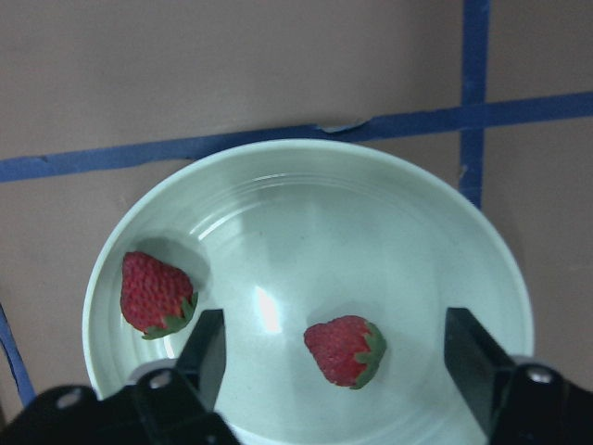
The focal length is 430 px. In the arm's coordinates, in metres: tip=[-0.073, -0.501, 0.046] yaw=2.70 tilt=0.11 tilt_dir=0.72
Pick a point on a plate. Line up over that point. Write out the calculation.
Plate: pixel (293, 235)
Where the gripper would land: (334, 278)
Error right in the picture: about -0.018 m
Error up in the picture: about 0.021 m
Picture right, in the arm's axes = (cos(yaw), sin(yaw)) = (cos(2.70), sin(2.70)) = (-0.904, 0.427)
Picture up, in the arm's axes = (-sin(yaw), cos(yaw)) = (-0.427, -0.904)
Move = error right * picture right + error up * picture up = -0.018 * (-0.904, 0.427) + 0.021 * (-0.427, -0.904) = (0.007, -0.027) m
Goal = tip + move = (-0.073, -0.501) + (0.007, -0.027) = (-0.066, -0.528) m
Length of the move = sqrt(0.007^2 + (-0.027)^2) = 0.028 m
Already lined up (within 0.02 m)? 0.028 >= 0.02, so no
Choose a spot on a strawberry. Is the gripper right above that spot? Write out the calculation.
Strawberry: pixel (157, 301)
Where the gripper would land: (334, 278)
Error right in the picture: about -0.075 m
Error up in the picture: about -0.002 m
Picture right, in the arm's axes = (cos(yaw), sin(yaw)) = (cos(2.70), sin(2.70)) = (-0.904, 0.427)
Picture up, in the arm's axes = (-sin(yaw), cos(yaw)) = (-0.427, -0.904)
Move = error right * picture right + error up * picture up = -0.075 * (-0.904, 0.427) + (-0.002) * (-0.427, -0.904) = (0.069, -0.030) m
Goal = tip + move = (-0.073, -0.501) + (0.069, -0.030) = (-0.004, -0.531) m
Length of the move = sqrt(0.069^2 + (-0.030)^2) = 0.075 m
Lined up (within 0.02 m)? 0.075 >= 0.02, so no
